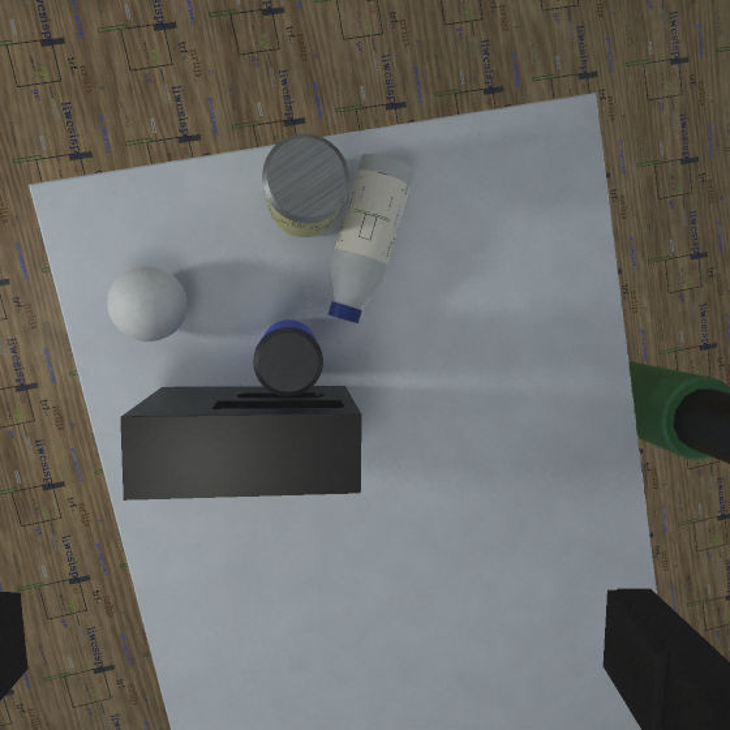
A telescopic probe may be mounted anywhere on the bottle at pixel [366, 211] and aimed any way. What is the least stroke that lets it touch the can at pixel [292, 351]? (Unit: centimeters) 2.2
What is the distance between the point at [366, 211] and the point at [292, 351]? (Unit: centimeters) 15.8
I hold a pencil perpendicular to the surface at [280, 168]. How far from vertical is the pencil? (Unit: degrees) 0
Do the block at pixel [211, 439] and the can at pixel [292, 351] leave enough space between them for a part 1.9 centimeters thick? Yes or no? No.
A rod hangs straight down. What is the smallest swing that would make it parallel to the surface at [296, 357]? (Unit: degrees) 90
